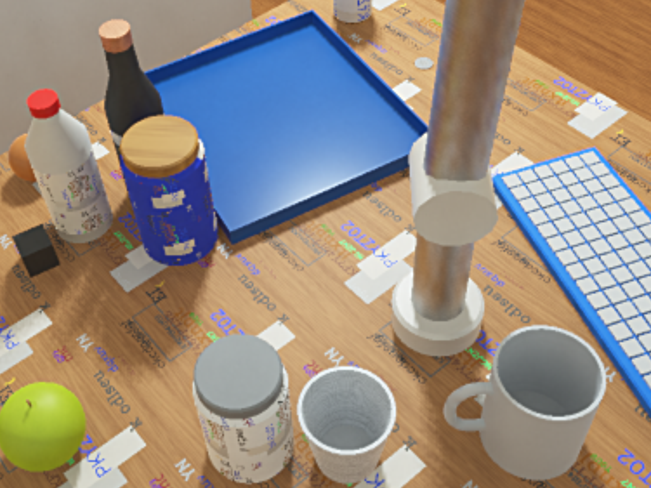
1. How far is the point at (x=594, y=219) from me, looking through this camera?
0.928 meters
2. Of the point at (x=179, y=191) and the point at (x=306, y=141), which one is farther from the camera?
the point at (x=306, y=141)
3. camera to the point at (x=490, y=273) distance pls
0.907 meters
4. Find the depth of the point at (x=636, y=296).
0.867 meters
